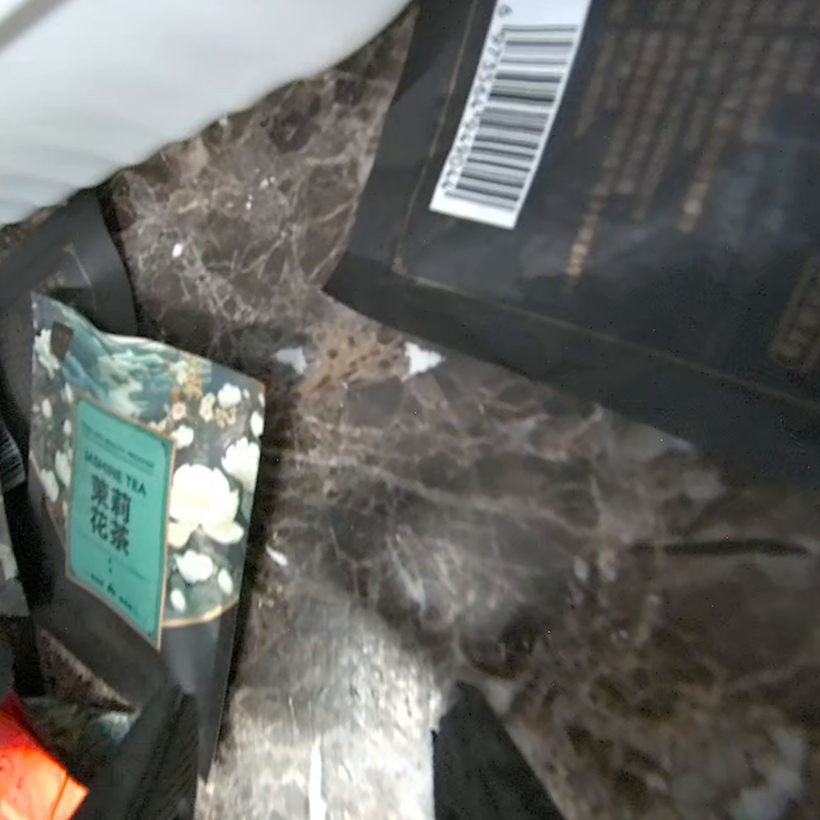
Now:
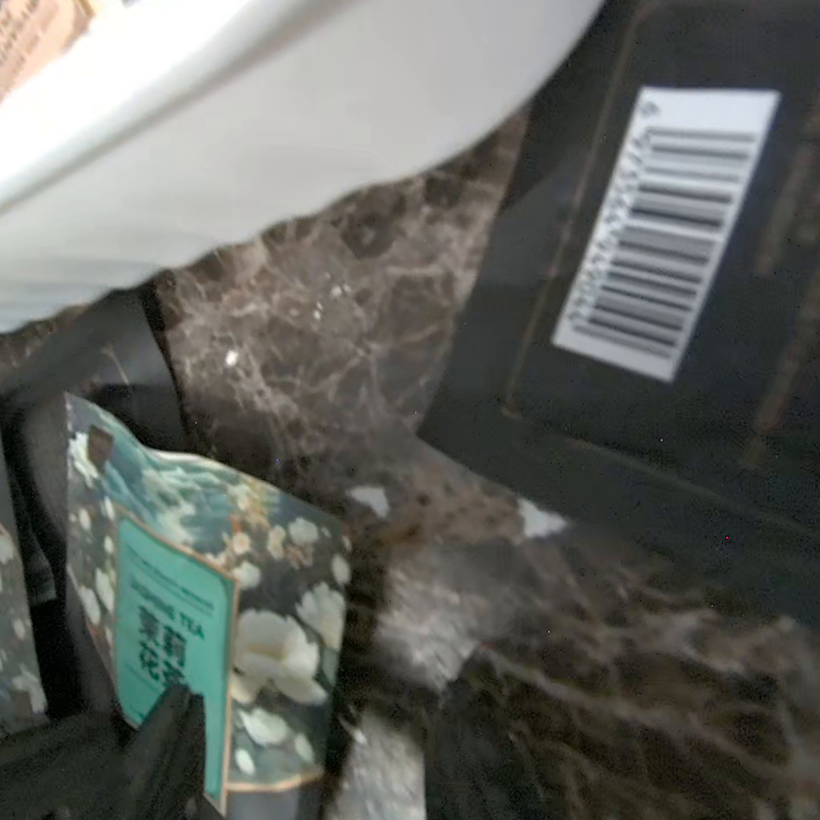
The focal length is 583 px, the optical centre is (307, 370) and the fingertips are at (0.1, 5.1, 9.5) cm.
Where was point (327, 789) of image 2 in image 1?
[243, 612]
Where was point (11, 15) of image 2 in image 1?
out of view
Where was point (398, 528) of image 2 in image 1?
[313, 380]
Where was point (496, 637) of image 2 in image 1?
[387, 459]
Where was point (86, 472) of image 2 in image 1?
[48, 365]
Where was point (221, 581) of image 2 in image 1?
[161, 443]
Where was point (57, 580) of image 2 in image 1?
[24, 466]
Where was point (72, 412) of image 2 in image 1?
[37, 310]
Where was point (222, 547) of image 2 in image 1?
[163, 416]
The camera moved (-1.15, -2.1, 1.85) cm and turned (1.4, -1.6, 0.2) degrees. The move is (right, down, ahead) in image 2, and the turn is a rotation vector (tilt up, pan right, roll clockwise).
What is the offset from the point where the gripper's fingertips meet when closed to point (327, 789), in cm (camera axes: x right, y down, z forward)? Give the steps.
In image 1: (243, 612)
Lens distortion: small
Without the rotation = (243, 612) rotated by (-1.4, 1.6, -0.2) degrees = (260, 628)
Parallax in y = 628 - 789 = -161 px
Pixels from centre = 628 - 370 = 258 px
Depth = (focal length × move down - pixels from centre × move ahead) / parallax = (583 × (-2.1) - 258 × 1.85) / (-161) = (-1224.3 - 477.3) / (-161) = -1701.6 / (-161) = 10.6 cm
Right of the camera ≈ 0.4 cm
Down from the camera ≈ 7.1 cm
Offset = (right, down, depth) - fingertips = (0.4, 7.1, 10.6) - (0.1, 5.1, 9.5) = (0.3, 2.0, 1.1) cm
Would closing now pinch that exact spot? no
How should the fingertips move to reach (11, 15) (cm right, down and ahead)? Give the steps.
In image 1: out of view, so can't triangulate
Depth by eye ≈ 10.2 cm
Right of the camera ≈ -5.2 cm
Down from the camera ≈ -5.8 cm
Offset = (right, down, depth) - fingertips = (-5.2, -5.8, 10.2) - (0.1, 5.1, 9.5) = (-5.3, -10.9, 0.7) cm
Would closing now pinch that exact spot? no
